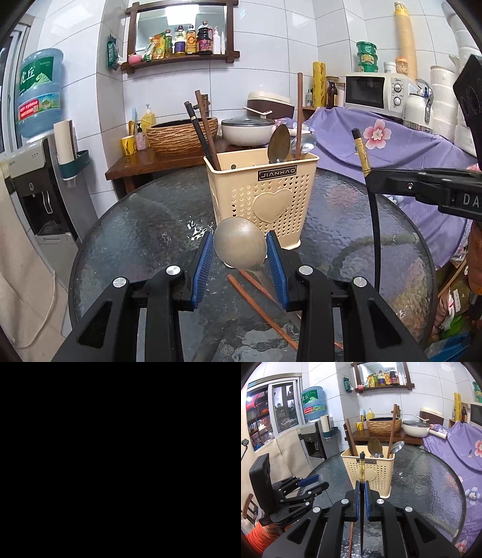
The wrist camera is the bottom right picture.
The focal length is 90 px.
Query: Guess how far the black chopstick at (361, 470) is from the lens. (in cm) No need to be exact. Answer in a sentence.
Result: In camera coordinates, the black chopstick at (361, 470) has a depth of 12 centimeters.
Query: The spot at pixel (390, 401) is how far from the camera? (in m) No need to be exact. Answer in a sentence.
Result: Looking through the camera, the spot at pixel (390, 401) is about 0.97 meters away.
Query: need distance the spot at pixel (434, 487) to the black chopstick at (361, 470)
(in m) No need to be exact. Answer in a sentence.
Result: Going straight from the spot at pixel (434, 487) to the black chopstick at (361, 470) covers 0.33 meters.
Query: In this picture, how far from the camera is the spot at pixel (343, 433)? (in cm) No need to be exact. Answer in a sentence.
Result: The spot at pixel (343, 433) lies at roughly 104 centimeters from the camera.
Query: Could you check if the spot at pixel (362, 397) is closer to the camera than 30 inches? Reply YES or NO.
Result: NO.
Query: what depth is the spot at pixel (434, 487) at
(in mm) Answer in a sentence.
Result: The camera sees the spot at pixel (434, 487) at a depth of 266 millimeters.
